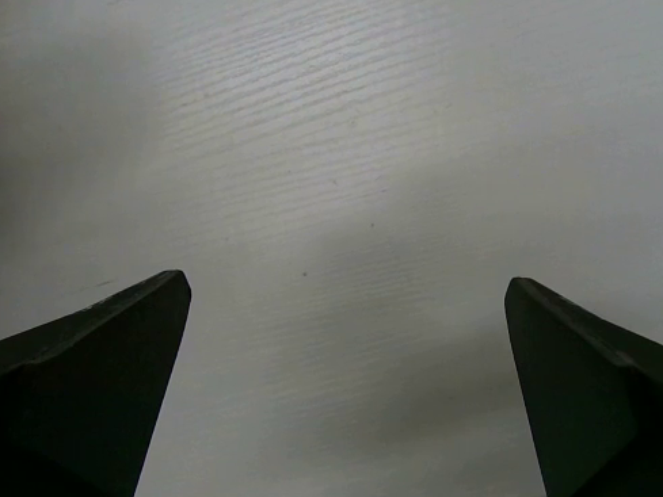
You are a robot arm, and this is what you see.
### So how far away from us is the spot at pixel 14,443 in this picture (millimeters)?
Close to 83 millimeters.

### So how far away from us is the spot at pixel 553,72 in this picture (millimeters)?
Close to 234 millimeters.

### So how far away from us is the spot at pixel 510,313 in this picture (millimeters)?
Close to 141 millimeters.

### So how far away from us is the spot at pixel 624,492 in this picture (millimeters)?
Close to 78 millimeters.

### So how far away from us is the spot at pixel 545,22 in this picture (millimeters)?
Close to 233 millimeters.

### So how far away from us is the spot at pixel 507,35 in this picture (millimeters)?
Close to 236 millimeters.

